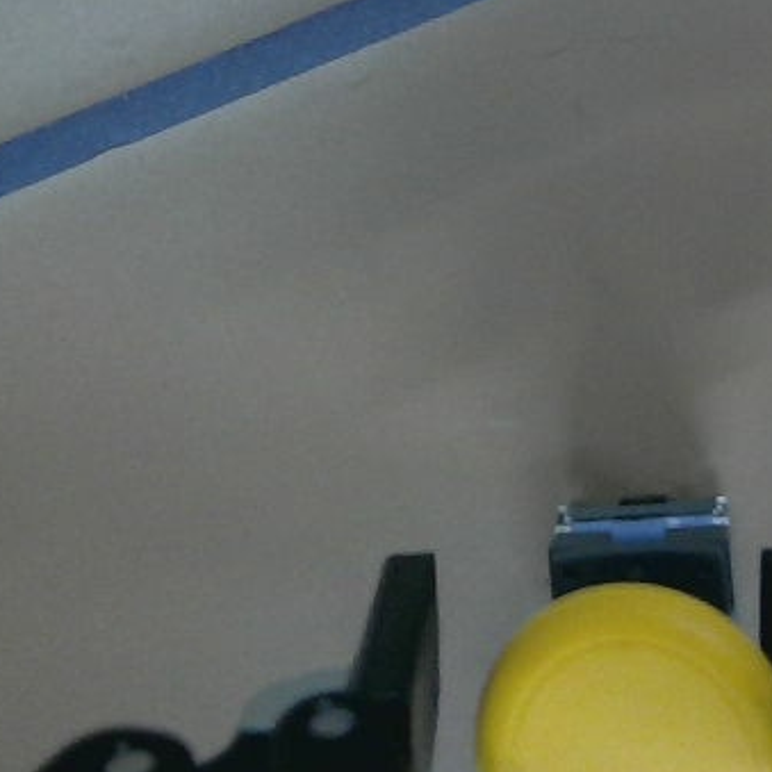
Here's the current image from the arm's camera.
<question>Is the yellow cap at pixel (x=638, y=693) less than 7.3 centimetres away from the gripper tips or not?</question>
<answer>yes</answer>
